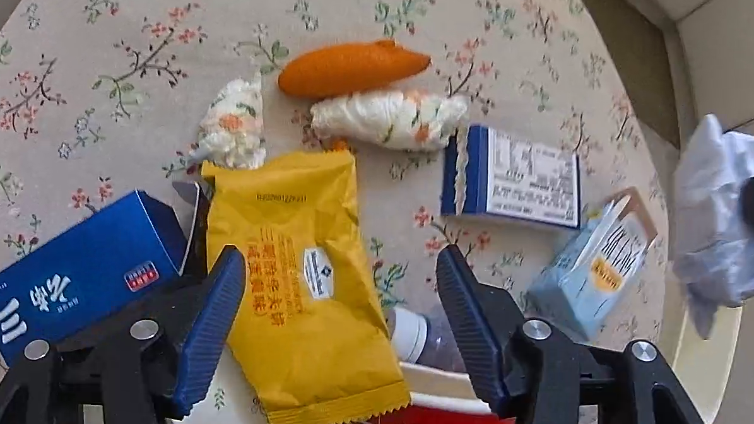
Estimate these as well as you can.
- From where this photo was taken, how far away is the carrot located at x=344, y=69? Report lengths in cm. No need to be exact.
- 21 cm
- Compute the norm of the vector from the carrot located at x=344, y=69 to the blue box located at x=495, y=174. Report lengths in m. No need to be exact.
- 0.11 m
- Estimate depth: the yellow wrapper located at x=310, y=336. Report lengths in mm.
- 151 mm
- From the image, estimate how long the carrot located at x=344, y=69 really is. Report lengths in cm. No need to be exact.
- 8 cm
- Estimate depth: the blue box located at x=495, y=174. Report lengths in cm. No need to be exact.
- 23 cm
